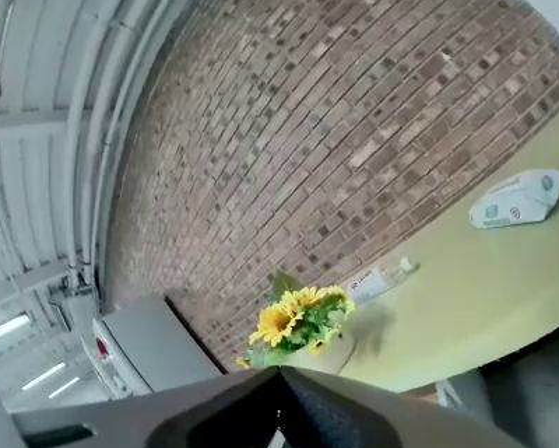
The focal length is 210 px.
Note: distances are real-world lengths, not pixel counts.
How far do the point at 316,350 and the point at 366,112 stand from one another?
2.588ft

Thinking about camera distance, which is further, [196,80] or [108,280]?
[108,280]

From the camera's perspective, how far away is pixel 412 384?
0.616 feet

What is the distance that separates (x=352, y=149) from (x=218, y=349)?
1604mm

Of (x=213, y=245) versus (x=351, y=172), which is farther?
(x=213, y=245)

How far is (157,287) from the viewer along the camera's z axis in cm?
166.2

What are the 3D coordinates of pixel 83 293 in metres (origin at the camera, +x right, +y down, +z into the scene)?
(-2.863, 0.867, 2.290)

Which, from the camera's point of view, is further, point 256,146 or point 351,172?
point 256,146

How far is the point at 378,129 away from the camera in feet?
2.342

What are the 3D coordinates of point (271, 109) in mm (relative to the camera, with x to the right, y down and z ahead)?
(-33, -496, 891)

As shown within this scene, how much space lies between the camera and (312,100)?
0.804m

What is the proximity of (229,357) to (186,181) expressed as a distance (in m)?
1.294

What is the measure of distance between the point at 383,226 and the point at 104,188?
2.206 m

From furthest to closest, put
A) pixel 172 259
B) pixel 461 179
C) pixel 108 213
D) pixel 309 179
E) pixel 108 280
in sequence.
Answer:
pixel 108 280
pixel 108 213
pixel 172 259
pixel 309 179
pixel 461 179

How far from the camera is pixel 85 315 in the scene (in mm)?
2685

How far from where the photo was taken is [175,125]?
1.182 m

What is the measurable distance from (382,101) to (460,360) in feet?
2.645

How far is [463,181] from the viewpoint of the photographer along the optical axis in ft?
1.968

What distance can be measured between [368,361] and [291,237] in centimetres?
69.7

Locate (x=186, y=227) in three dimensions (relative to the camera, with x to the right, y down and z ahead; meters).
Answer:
(-0.590, 0.010, 1.289)

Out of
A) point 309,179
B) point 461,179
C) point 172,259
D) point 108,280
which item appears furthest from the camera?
point 108,280

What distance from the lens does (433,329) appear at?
23.7 cm

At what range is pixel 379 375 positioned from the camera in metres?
0.235
